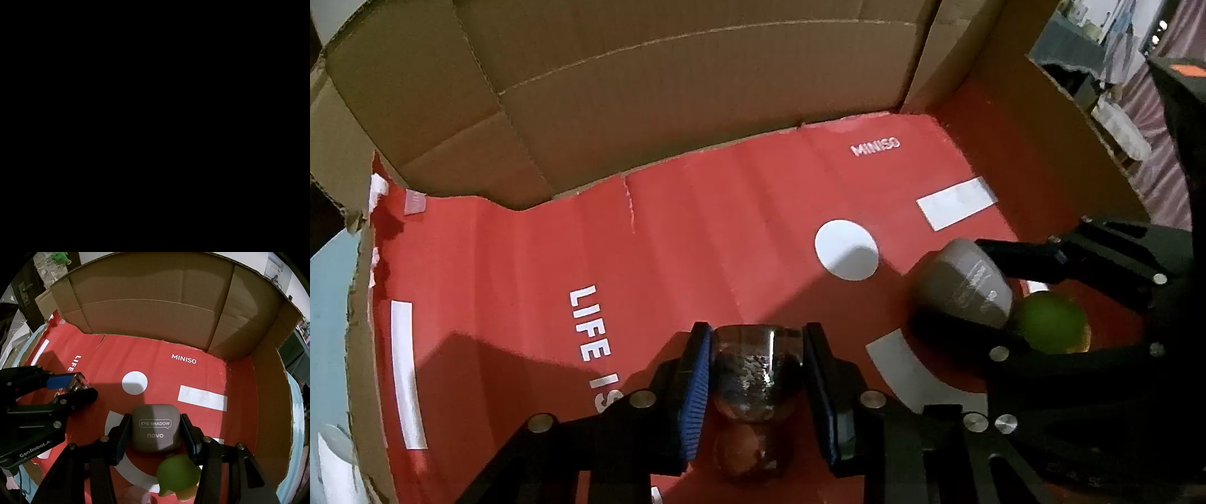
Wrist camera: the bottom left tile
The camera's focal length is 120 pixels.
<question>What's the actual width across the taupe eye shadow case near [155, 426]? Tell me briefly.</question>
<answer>About 1.7 inches, judging by the image.</answer>
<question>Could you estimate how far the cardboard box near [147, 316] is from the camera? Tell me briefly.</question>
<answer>The camera is 5.5 inches from the cardboard box near [147, 316].</answer>
